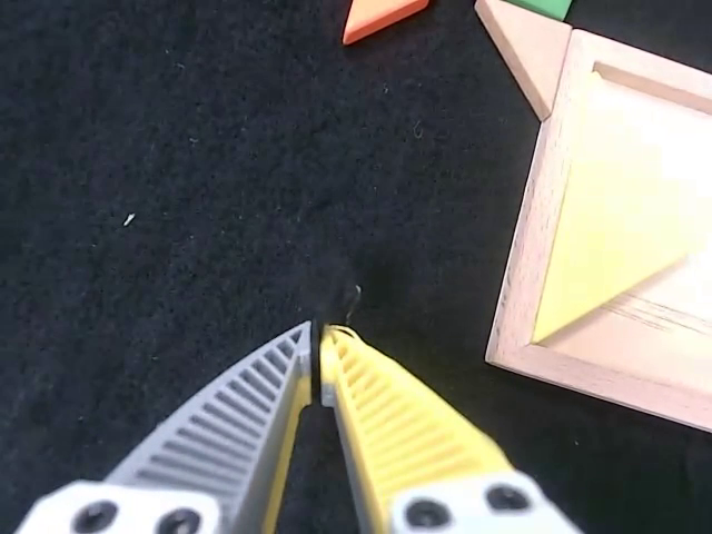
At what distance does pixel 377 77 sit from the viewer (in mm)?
173

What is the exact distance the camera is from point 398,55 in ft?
0.574

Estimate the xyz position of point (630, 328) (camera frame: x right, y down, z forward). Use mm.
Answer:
(92, 22, 164)

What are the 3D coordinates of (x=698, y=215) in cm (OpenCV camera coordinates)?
(12.1, -1.6, 17.4)

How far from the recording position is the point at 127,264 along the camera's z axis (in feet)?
0.502

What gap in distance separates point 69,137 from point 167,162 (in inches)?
1.21

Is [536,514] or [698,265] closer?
[536,514]

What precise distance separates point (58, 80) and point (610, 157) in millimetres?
183

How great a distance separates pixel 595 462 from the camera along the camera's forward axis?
15.8 cm

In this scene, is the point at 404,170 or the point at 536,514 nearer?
the point at 536,514

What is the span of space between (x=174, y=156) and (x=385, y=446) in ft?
0.376

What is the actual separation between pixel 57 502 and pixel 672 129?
0.204m

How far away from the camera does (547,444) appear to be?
15.7 cm

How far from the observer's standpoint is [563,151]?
172 millimetres

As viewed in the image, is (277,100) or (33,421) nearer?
(33,421)

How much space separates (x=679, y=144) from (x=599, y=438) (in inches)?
4.13

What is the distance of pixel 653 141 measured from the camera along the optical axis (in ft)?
0.576

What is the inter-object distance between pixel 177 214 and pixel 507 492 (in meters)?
0.122

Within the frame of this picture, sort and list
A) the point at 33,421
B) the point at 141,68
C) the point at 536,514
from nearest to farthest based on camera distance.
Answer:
the point at 536,514, the point at 33,421, the point at 141,68

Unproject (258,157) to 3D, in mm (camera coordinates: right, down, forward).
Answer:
(-28, -33, 163)

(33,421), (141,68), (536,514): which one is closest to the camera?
(536,514)

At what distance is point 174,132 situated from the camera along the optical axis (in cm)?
16.2

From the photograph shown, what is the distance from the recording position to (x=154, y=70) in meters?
0.165
